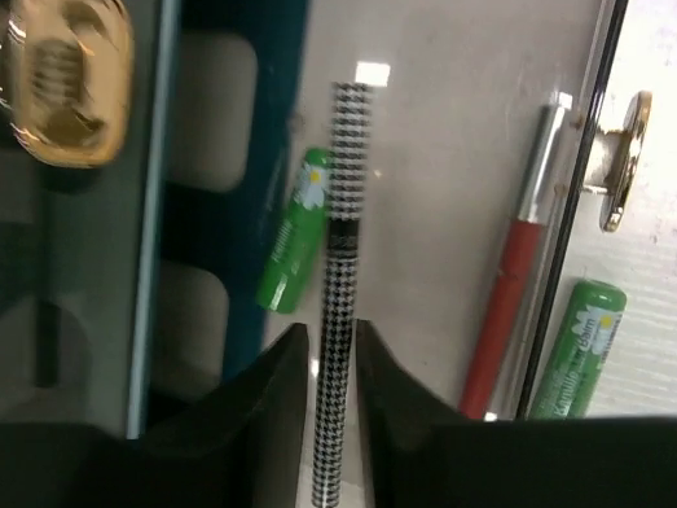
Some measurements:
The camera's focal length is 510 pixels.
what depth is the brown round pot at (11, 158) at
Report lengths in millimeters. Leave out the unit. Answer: no brown round pot in view
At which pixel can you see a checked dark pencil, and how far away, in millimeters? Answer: (344, 250), 125mm
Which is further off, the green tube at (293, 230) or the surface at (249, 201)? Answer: surface at (249, 201)
